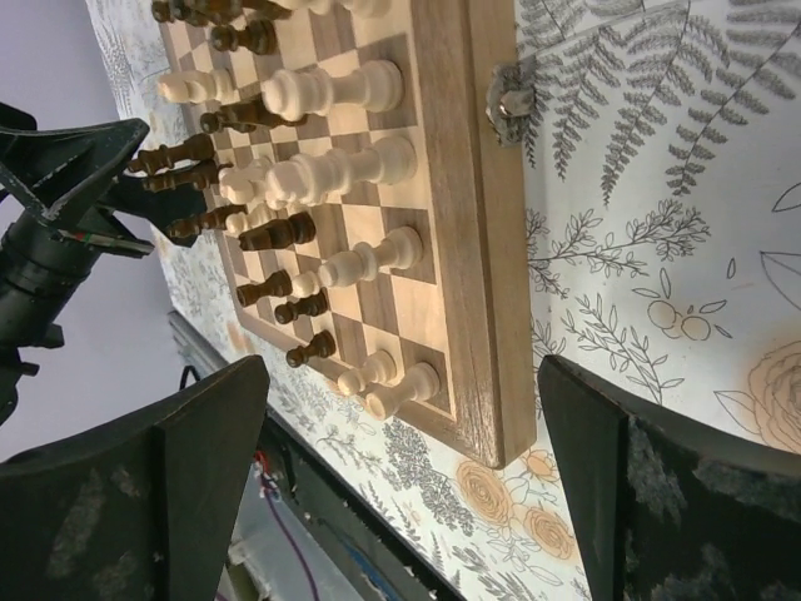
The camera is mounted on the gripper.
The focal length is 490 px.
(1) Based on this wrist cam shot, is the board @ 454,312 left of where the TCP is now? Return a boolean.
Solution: False
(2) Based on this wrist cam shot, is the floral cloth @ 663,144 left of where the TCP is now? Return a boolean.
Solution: False
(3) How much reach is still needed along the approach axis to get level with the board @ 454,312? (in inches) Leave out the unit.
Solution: 1.7
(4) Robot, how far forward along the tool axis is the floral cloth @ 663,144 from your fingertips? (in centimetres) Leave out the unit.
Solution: 4.3
